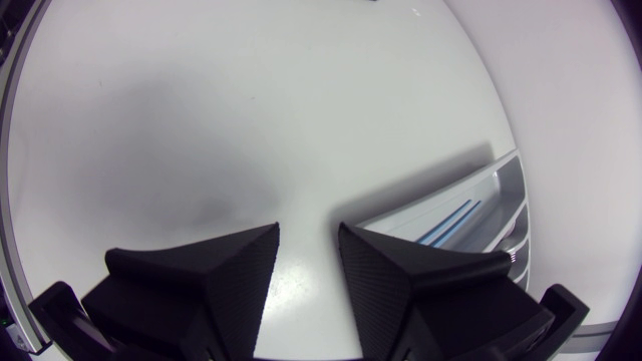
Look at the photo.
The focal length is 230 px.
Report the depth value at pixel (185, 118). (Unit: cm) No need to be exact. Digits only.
14

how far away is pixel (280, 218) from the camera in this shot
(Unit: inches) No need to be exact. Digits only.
6

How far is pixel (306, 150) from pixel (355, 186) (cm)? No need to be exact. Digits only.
5

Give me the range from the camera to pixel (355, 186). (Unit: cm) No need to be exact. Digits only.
19

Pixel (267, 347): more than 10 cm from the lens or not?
Yes

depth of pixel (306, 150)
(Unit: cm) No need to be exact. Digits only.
17

